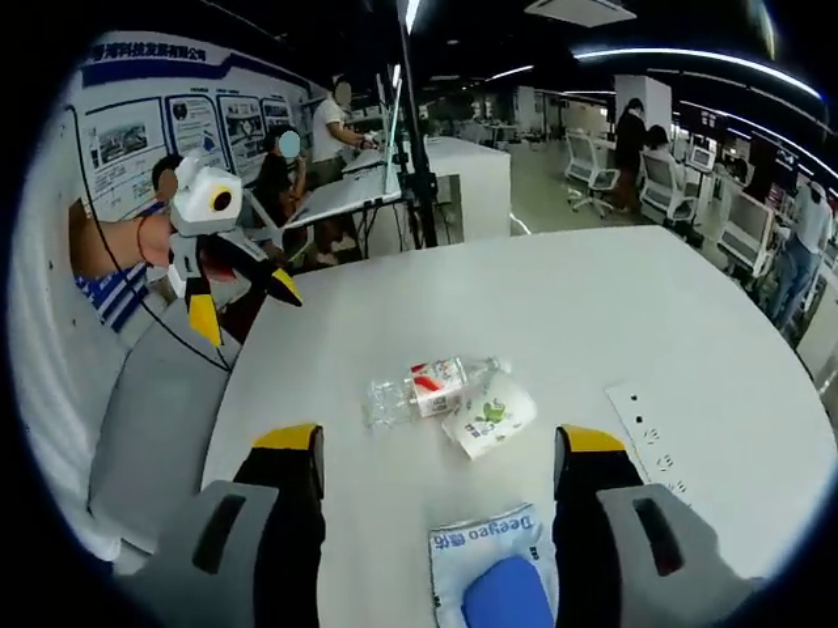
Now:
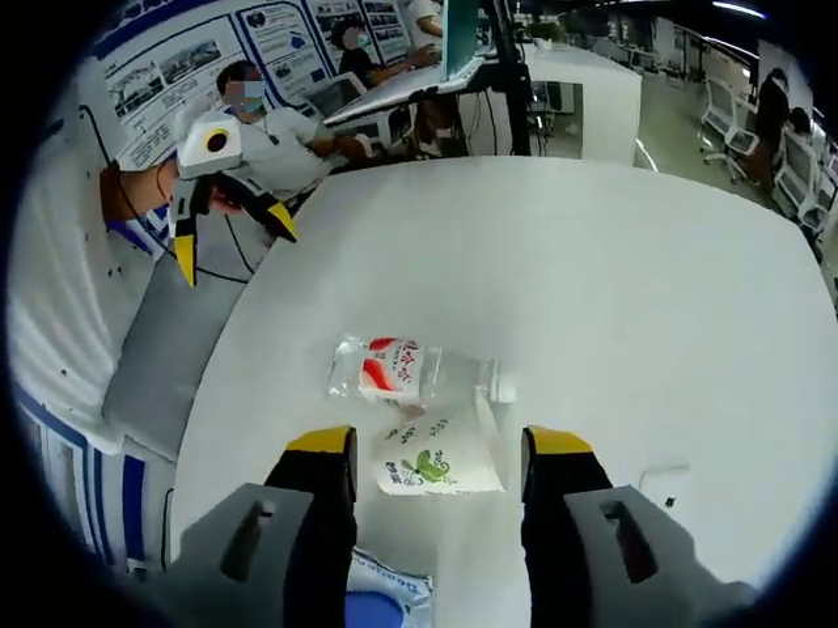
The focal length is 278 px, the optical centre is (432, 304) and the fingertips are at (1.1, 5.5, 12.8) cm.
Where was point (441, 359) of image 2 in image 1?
[462, 363]
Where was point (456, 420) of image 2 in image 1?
[494, 380]
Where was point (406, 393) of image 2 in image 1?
[451, 387]
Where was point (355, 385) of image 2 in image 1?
[407, 402]
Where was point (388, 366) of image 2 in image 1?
[433, 376]
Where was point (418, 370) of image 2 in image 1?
[454, 371]
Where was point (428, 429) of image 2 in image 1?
[480, 393]
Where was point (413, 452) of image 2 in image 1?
[479, 409]
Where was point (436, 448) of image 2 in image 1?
[492, 397]
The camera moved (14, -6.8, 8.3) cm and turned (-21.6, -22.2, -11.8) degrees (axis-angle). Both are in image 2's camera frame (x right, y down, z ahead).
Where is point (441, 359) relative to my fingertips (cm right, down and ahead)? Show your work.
Same point in image 1: (462, 363)
Lens distortion: small
Corrected for the turn = (462, 363) rotated by (21.6, 22.2, 11.8) degrees = (578, 275)
Shift in x = 578 - 441 = 137 px
Pixels from centre = 578 - 432 = 146 px
Depth = (focal length * move right - pixels from centre * move ahead) / shift = (278 * 14 - 146 * 8.3) / 137 = (3892 - 1211.8) / 137 = 2680.2 / 137 = 19.6 cm
Right of the camera = (x - centre x) * depth / focal length = (441 - 432) * 19.6 / 278 = 0.6 cm
Down from the camera = (y - centre y) * depth / focal length = (359 - 304) * 19.6 / 278 = 3.9 cm
From the fingertips = (right, down, depth) - fingertips = (0.6, 3.9, 19.6) - (1.1, 5.5, 12.8) = (-0.5, -1.6, 6.8) cm
Would the fingertips close on that exact spot? no
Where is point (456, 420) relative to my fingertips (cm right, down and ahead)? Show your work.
Same point in image 1: (494, 380)
Lens distortion: small
Corrected for the turn = (494, 380) rotated by (21.6, 22.2, 11.8) degrees = (610, 301)
Shift in x = 610 - 456 = 154 px
Pixels from centre = 610 - 432 = 178 px
Depth = (focal length * move right - pixels from centre * move ahead) / shift = (278 * 14 - 178 * 8.3) / 154 = (3892 - 1477.4) / 154 = 2414.6 / 154 = 15.7 cm
Right of the camera ≈ 1.4 cm
Down from the camera ≈ 7.0 cm
From the fingertips = (right, down, depth) - fingertips = (1.4, 7.0, 15.7) - (1.1, 5.5, 12.8) = (0.3, 1.5, 2.9) cm
Would the fingertips close on that exact spot? no
